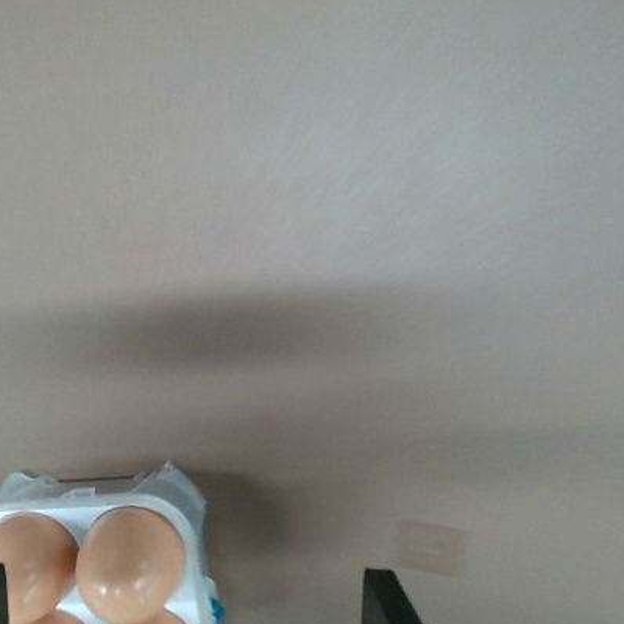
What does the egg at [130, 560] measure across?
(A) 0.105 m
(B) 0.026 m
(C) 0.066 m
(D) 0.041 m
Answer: D
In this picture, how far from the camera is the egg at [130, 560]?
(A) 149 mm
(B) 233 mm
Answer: B
